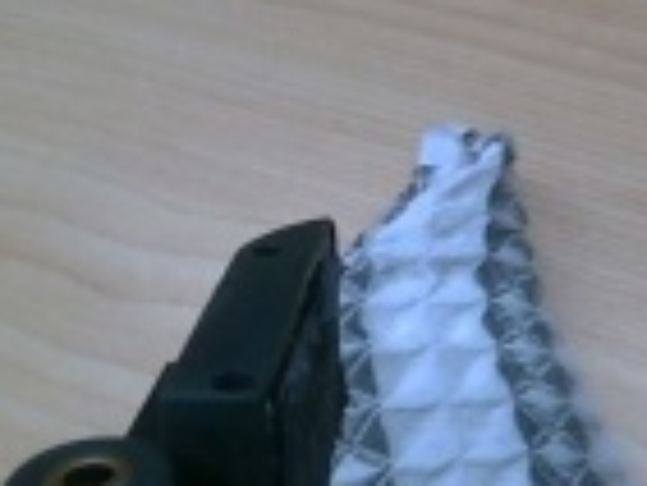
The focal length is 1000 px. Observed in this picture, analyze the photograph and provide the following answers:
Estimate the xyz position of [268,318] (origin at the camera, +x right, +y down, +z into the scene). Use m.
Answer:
(-0.004, 0.006, 0.084)

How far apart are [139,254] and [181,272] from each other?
0.041ft

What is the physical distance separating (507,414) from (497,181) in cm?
5.0

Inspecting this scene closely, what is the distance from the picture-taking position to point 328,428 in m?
0.092

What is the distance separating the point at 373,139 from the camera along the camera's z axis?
0.813 feet

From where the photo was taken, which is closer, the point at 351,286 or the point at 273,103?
the point at 351,286

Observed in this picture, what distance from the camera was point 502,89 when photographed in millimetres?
250

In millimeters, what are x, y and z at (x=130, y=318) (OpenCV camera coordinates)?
(-41, 16, 226)

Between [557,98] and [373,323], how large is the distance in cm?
9.9

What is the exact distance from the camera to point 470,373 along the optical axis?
16.9 centimetres

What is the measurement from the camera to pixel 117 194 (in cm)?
25.3

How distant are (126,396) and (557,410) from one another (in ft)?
0.303

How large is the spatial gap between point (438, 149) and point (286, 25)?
9.7cm

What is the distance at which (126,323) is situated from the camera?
0.226 m

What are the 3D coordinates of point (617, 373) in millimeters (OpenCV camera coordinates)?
(58, 26, 192)

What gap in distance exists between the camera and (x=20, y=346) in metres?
0.228

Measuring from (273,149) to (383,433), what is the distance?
0.107 metres

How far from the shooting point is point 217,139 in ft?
0.850

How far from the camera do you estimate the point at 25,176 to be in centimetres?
26.4

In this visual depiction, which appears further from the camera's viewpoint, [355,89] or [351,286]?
[355,89]
